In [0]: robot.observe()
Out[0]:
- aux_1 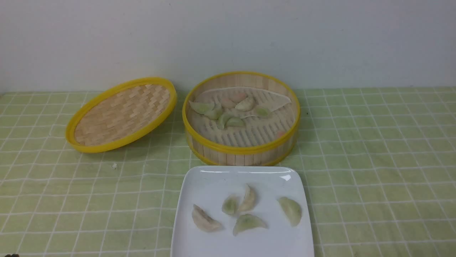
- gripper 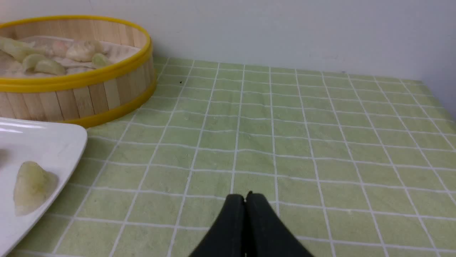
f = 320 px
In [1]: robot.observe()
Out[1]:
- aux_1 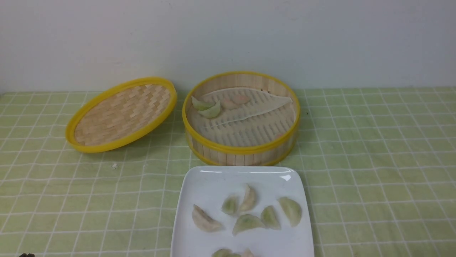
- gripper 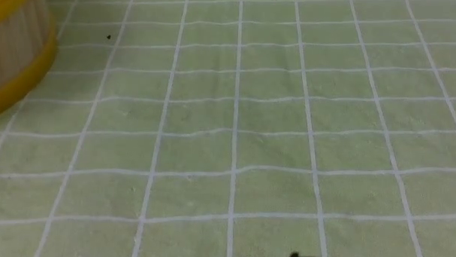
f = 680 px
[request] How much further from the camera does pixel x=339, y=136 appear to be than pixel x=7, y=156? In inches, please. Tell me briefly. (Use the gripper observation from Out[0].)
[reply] Close to 3.2 inches.
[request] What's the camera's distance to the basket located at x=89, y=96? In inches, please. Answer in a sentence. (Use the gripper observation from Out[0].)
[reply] The basket located at x=89, y=96 sits about 15.7 inches away.
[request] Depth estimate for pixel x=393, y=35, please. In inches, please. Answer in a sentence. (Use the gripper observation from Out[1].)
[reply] I'd say 20.9 inches.
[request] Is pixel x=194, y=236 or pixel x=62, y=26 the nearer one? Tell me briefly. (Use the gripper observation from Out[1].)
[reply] Going with pixel x=194, y=236.
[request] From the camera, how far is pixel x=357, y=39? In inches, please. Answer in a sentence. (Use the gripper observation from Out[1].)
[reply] Its depth is about 20.7 inches.
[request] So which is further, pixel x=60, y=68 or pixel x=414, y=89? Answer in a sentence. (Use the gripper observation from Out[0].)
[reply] Pixel x=414, y=89 is the more distant one.
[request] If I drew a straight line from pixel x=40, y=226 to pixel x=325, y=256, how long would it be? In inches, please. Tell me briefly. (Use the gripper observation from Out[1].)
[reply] Around 5.9 inches, point to point.
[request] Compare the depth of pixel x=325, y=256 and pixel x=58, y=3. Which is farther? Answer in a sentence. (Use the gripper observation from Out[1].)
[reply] Pixel x=58, y=3 is deeper.
